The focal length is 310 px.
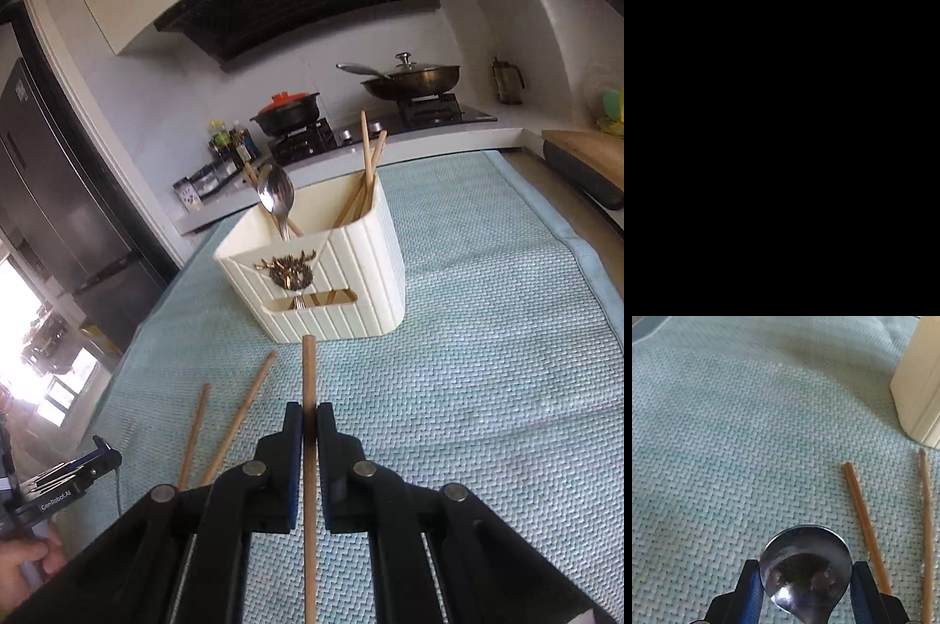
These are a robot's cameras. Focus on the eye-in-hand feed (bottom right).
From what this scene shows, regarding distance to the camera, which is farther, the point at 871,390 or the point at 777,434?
the point at 871,390

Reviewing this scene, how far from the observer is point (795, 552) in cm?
10.5

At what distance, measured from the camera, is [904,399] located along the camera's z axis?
0.318 m

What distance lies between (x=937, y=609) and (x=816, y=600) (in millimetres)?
138

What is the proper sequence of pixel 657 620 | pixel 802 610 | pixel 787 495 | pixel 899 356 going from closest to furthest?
pixel 802 610, pixel 657 620, pixel 787 495, pixel 899 356

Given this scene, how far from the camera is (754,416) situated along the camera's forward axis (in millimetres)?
281

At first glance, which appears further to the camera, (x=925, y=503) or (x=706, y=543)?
(x=925, y=503)

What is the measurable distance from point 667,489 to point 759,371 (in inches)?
6.99

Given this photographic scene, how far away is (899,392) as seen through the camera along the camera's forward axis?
1.101 feet

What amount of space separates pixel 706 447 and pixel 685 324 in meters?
0.252

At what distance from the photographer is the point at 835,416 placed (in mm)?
306

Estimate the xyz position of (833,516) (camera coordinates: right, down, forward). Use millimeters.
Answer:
(34, 34, 221)

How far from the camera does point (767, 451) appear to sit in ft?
0.833

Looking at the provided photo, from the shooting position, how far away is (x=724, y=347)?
0.356 m

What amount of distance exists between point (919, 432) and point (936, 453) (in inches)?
1.20

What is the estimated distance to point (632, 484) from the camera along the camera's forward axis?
207 mm

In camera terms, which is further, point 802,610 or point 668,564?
point 668,564

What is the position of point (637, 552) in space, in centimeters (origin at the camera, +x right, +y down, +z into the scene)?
(-9.4, 5.0, 17.5)

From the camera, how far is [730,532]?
0.198 metres

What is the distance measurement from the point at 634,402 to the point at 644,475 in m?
0.095

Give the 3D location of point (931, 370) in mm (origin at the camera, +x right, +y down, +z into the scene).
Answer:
(137, -98, 264)

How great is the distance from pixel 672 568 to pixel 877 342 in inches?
18.53

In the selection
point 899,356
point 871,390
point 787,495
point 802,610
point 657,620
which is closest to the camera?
point 802,610
